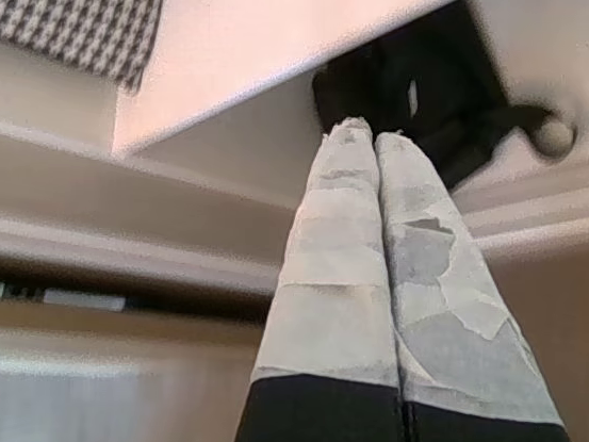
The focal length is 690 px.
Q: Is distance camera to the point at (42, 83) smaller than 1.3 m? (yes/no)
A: yes
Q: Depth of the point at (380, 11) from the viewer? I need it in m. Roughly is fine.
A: 0.59
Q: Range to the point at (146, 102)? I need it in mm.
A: 885
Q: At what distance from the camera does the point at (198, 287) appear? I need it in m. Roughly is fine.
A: 1.19
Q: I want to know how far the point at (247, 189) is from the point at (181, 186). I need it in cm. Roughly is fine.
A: 11
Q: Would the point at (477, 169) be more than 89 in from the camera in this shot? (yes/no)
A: no
